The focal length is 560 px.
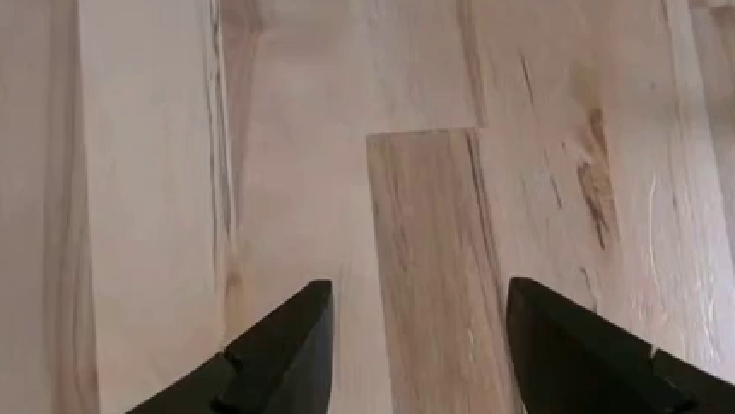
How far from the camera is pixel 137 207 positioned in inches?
6.87

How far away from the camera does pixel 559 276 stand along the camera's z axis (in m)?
0.190

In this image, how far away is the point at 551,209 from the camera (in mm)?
193

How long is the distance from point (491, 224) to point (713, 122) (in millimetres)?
98

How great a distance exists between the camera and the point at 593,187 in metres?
0.196

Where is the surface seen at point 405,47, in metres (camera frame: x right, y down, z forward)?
(0.014, -0.055, 0.193)

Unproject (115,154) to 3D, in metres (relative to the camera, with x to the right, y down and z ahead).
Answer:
(-0.079, -0.016, 0.176)

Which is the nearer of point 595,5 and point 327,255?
point 327,255

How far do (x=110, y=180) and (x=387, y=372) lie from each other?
106 mm

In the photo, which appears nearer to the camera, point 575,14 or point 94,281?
point 94,281

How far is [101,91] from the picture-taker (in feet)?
0.583

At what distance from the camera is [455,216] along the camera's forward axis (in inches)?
7.39

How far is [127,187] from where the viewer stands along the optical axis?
6.89 inches

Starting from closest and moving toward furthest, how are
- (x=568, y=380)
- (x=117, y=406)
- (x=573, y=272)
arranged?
(x=568, y=380), (x=117, y=406), (x=573, y=272)

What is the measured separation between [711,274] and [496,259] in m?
0.082

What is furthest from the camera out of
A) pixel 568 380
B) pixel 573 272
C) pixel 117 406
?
pixel 573 272

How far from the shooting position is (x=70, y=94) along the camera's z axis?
0.578 ft

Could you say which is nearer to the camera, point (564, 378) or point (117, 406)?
point (564, 378)

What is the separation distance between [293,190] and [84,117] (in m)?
0.069

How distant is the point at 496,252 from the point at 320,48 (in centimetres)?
9.1

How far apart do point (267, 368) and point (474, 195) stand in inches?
5.18

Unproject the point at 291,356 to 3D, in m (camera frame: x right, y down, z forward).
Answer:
(-0.010, 0.020, 0.073)

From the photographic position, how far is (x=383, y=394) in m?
0.177
